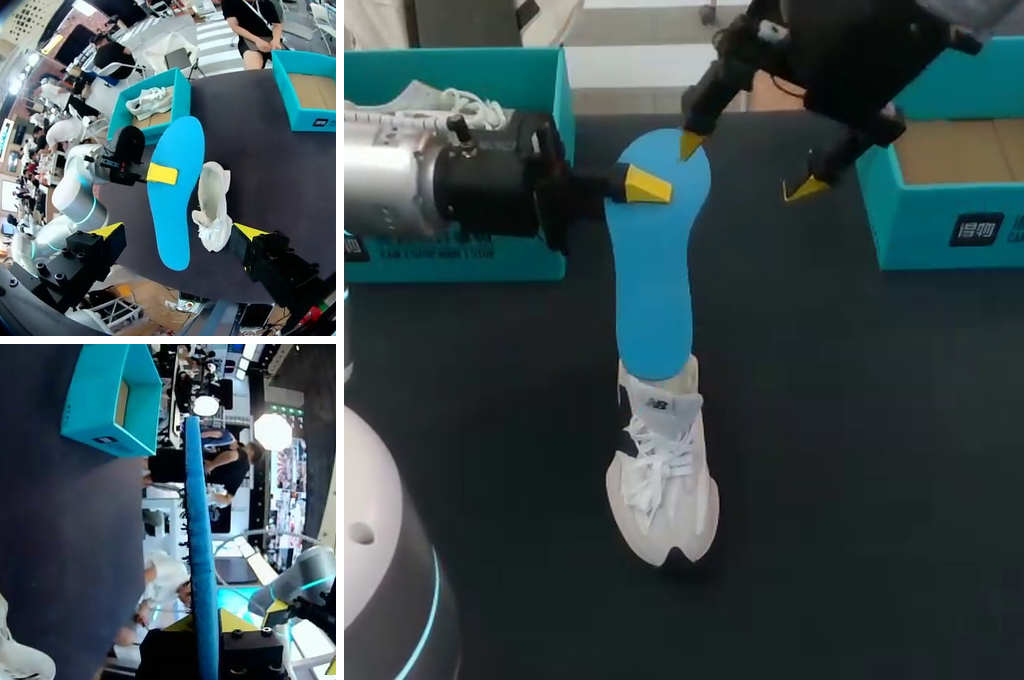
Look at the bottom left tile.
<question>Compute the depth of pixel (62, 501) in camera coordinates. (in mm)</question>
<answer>442 mm</answer>
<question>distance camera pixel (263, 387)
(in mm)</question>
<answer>6038 mm</answer>
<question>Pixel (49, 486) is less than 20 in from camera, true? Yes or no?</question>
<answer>Yes</answer>
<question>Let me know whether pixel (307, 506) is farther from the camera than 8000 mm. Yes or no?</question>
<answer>No</answer>
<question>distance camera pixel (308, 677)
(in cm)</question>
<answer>172.2 cm</answer>
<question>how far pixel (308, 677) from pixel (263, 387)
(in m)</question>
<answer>8.245 m</answer>
